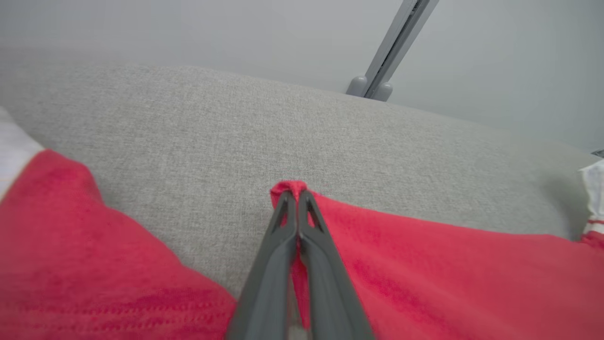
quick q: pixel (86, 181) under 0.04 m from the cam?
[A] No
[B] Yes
A

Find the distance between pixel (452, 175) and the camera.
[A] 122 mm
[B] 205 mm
B

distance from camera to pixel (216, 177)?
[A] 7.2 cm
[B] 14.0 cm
B

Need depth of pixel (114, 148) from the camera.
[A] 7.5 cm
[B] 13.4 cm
B

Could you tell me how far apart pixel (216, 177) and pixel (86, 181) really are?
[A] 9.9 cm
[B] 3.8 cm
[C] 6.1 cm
C

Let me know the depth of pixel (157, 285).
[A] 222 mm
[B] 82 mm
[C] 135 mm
B

